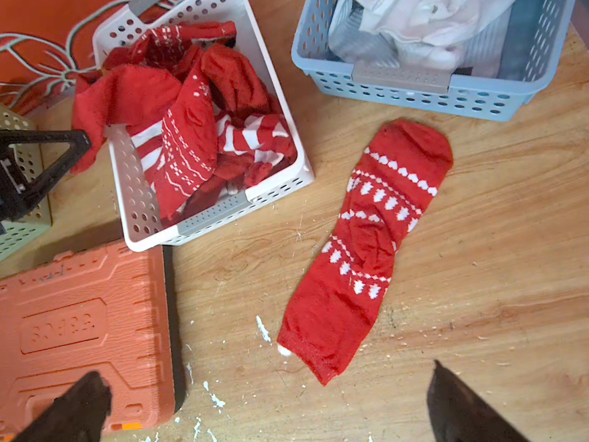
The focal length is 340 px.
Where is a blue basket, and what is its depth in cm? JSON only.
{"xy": [394, 81], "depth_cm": 28.9}
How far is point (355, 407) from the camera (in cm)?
32.2
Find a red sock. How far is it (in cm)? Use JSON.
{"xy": [404, 164], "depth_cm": 34.1}
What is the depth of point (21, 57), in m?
0.529
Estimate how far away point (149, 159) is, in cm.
40.9
